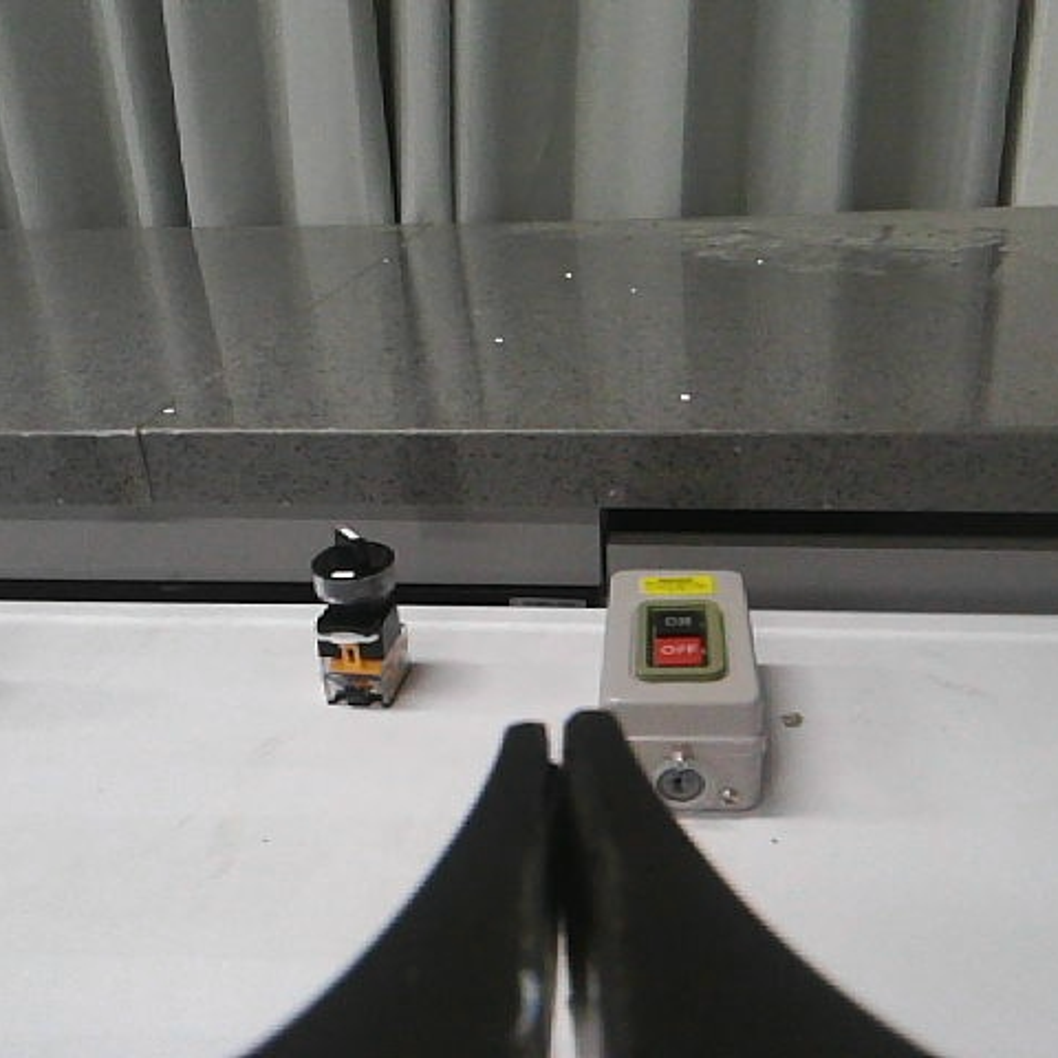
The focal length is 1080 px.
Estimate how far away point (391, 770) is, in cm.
42.9
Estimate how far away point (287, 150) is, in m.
1.078
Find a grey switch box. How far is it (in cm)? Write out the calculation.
Location: (682, 688)
Edge pixels: (600, 689), (759, 689)
Size in the image = 759 - 600 = 159 px
Physical size: about 5.6 cm
Distance = focal length * physical size / size in the image = 1080 * 5.6 / 159 = 38.0 cm
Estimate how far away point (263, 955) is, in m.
0.346
